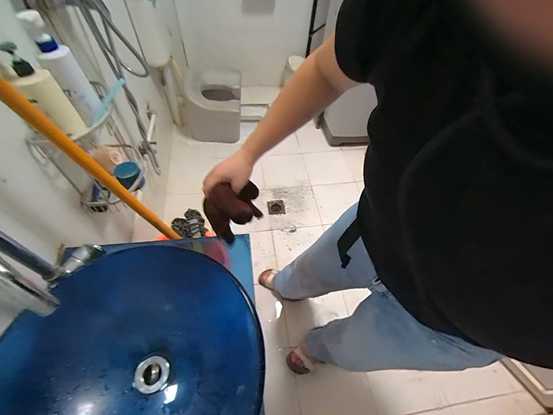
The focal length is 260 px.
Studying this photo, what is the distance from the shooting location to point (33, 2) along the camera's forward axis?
53.8 centimetres

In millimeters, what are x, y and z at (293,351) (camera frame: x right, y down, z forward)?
(71, 596, 1084)

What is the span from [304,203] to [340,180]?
1.254 ft

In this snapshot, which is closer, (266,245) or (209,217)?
(209,217)

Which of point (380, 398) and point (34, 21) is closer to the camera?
point (34, 21)

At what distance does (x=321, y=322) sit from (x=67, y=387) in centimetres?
96.3

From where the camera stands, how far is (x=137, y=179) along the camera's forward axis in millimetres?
770

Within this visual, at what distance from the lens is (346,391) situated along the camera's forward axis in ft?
3.618

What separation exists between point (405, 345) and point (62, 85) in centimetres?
87.0

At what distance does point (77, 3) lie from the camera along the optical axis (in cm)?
62.2

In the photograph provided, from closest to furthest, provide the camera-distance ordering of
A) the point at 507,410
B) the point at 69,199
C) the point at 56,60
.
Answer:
the point at 56,60, the point at 69,199, the point at 507,410

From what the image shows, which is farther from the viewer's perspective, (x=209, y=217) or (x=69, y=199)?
(x=69, y=199)

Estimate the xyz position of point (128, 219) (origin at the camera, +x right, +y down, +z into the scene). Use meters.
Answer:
(-0.578, 0.045, 1.021)

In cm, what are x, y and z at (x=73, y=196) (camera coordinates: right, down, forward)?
(-52.7, -2.8, 67.9)

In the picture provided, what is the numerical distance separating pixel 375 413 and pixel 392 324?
2.784 feet

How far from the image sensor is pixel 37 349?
0.423 meters

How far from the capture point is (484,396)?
103.6cm

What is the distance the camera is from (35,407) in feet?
1.312

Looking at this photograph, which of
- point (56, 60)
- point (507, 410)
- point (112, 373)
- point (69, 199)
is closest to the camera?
point (112, 373)

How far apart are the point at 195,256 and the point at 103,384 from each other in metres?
0.264

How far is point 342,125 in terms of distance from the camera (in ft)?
5.695

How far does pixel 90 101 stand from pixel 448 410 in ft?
5.182

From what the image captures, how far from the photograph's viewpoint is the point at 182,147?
1638mm
